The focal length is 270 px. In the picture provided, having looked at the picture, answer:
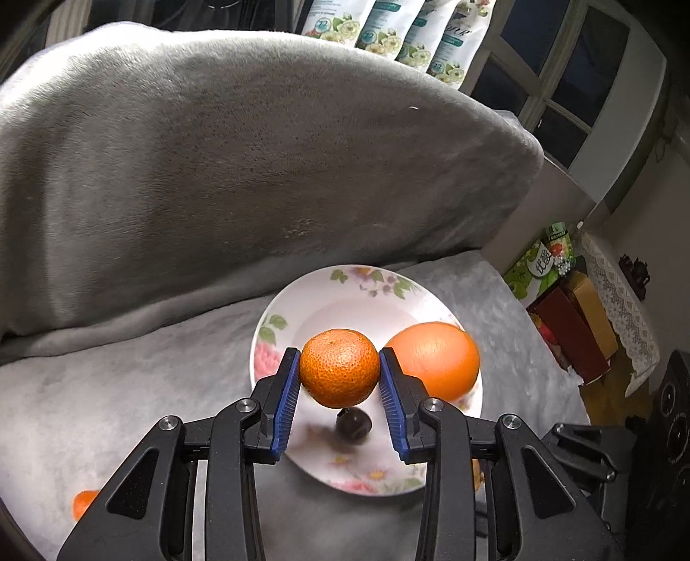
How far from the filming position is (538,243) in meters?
0.536

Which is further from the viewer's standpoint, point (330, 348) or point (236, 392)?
point (236, 392)

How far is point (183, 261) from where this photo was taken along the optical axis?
0.152 meters

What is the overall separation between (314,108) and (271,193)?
5.7 centimetres

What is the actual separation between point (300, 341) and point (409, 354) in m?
0.078

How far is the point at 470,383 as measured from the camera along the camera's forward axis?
156 mm

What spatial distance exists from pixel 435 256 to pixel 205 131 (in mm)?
284

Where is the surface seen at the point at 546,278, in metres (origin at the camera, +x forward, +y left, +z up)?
(0.531, -0.534, 0.022)

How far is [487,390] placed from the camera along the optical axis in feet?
0.703

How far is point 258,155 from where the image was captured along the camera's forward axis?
0.121 metres

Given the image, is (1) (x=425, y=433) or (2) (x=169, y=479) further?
(1) (x=425, y=433)

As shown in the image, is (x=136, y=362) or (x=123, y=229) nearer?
(x=123, y=229)

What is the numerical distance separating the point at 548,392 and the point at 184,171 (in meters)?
0.394

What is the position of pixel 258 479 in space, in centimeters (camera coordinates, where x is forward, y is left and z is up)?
(13.0, 5.2, -12.3)

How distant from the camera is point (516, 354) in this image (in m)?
0.253

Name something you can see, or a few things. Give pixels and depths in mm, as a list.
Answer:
- dark cherry [354,426]: 151 mm
- blanket-covered backrest [259,151]: 119 mm
- floral white plate [302,311]: 195 mm
- mandarin [339,368]: 101 mm

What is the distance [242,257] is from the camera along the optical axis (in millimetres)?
186

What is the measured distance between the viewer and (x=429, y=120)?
15.1cm
